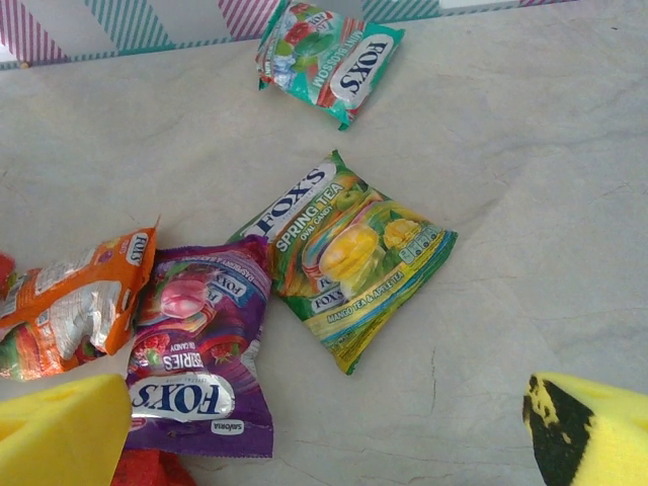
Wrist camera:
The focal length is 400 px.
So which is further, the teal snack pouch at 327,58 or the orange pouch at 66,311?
The teal snack pouch.
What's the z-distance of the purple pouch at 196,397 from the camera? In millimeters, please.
About 274 mm.
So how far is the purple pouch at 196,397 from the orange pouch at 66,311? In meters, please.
About 0.127 m.
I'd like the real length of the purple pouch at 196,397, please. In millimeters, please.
About 155 mm.
